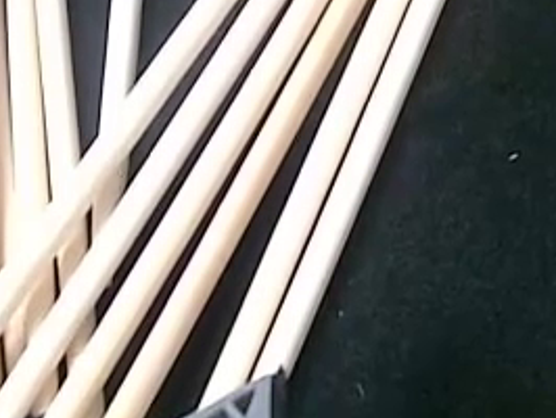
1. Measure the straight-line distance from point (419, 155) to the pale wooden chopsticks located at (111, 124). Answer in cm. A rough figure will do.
It comes to 5 cm.
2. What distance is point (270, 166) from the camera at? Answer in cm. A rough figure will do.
Its depth is about 17 cm.
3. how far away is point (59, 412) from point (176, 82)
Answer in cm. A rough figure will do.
I'd say 6 cm.
